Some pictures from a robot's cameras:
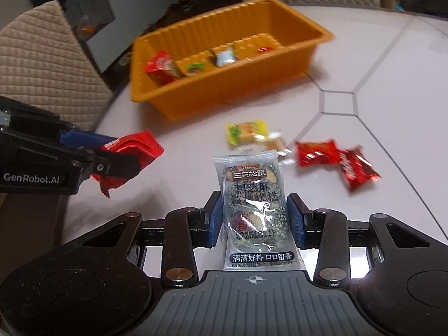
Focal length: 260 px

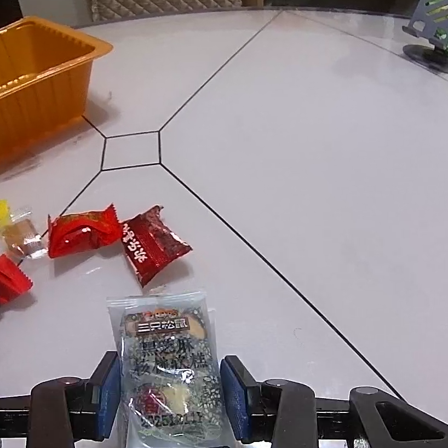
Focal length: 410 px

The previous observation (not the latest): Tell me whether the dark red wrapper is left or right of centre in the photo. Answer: right
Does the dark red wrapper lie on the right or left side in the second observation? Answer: left
